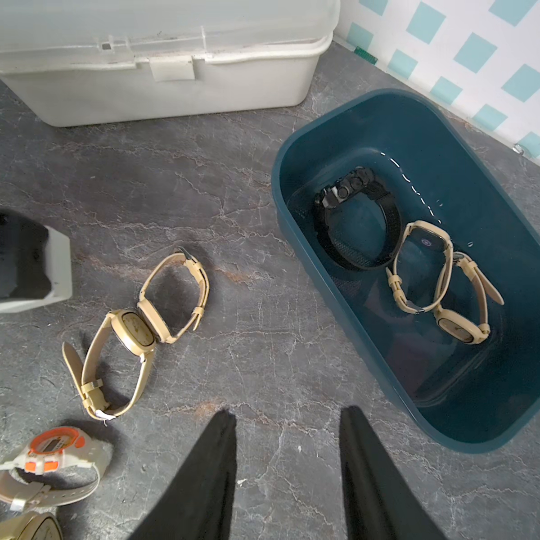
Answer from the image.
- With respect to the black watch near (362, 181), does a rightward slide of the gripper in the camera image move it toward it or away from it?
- Toward it.
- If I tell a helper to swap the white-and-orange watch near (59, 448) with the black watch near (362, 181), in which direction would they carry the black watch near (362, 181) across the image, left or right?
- Left.
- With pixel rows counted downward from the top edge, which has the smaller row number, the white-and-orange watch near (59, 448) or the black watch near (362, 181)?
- The black watch.
